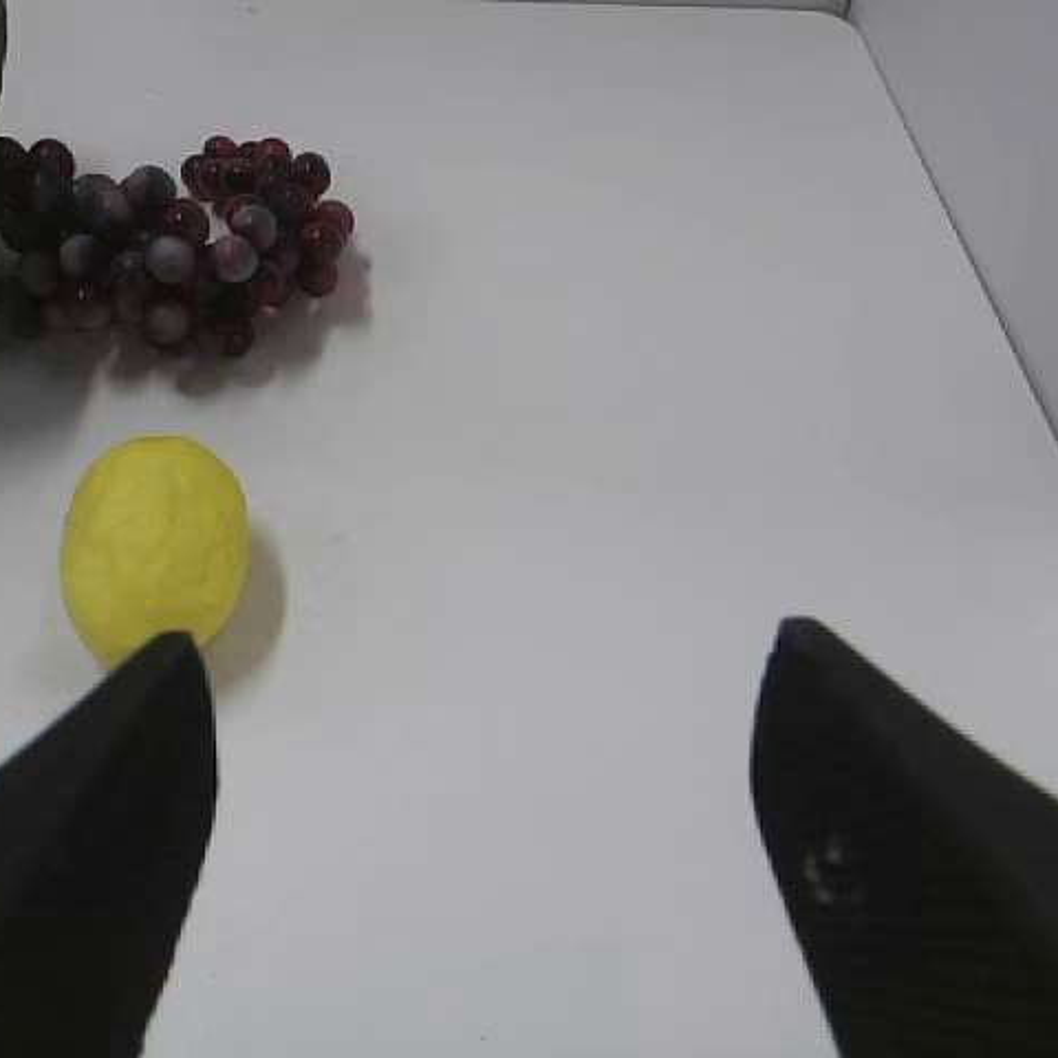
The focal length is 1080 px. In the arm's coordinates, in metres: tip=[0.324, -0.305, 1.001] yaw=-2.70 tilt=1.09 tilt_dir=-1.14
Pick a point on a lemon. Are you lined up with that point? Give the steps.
Lemon: at (157, 549)
Going straight down, the gripper lands: below the picture
Gap right in the picture ~ -0.101 m
Gap up in the picture ~ 0.147 m
Picture right, in the arm's axes = (cos(yaw), sin(yaw)) = (cos(-2.70), sin(-2.70)) = (-0.904, -0.427)
Picture up, in the arm's axes = (-sin(yaw), cos(yaw)) = (0.427, -0.904)
Move = gap right * picture right + gap up * picture up = -0.101 * (-0.904, -0.427) + 0.147 * (0.427, -0.904) = (0.154, -0.090) m
Target = tip + move = (0.324, -0.305) + (0.154, -0.090) = (0.478, -0.395) m
Length of the move = sqrt(0.154**2 + (-0.090)**2) = 0.178 m
Lined up (within 0.02 m)? 0.178 >= 0.02, so no
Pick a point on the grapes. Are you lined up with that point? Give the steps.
Grapes: at (170, 245)
Going straight down, the gripper lands: below the picture
Gap right in the picture ~ -0.118 m
Gap up in the picture ~ 0.287 m
Picture right, in the arm's axes = (cos(yaw), sin(yaw)) = (cos(-2.70), sin(-2.70)) = (-0.904, -0.427)
Picture up, in the arm's axes = (-sin(yaw), cos(yaw)) = (0.427, -0.904)
Move = gap right * picture right + gap up * picture up = -0.118 * (-0.904, -0.427) + 0.287 * (0.427, -0.904) = (0.229, -0.209) m
Target = tip + move = (0.324, -0.305) + (0.229, -0.209) = (0.553, -0.514) m
Length of the move = sqrt(0.229**2 + (-0.209)**2) = 0.310 m
Lined up (within 0.02 m)? 0.310 >= 0.02, so no
